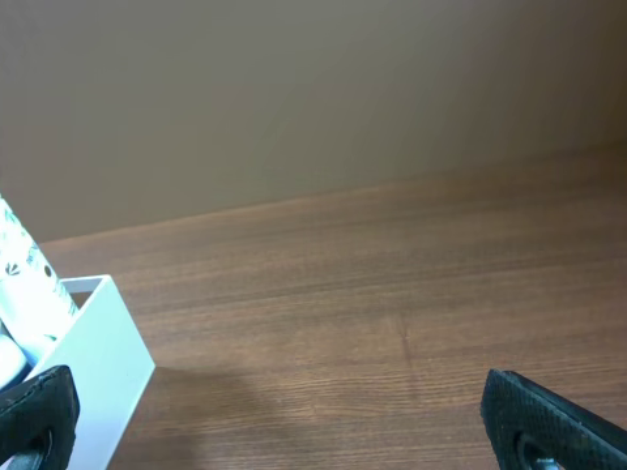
> How far ahead, along the approach direction, is the box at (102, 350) from the gripper fingers? Answer in a sentence.
Moving straight along its axis, the tool tip reaches the level of the box after 174 millimetres.
> Should the hand be moved left or right to match up with the box? Answer in a sentence.
To reach the box, the hand has to go left.
> Operator check: the white Pantene sachet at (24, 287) left or right of TCP? Answer in a sentence.
Aligning the TCP with the white Pantene sachet requires a shift to the left.
> Along the gripper's pointing direction, how far is the fingertip plane from the white Pantene sachet? Answer in a sentence.
The approach-axis offset between the TCP and the white Pantene sachet is 159 millimetres.
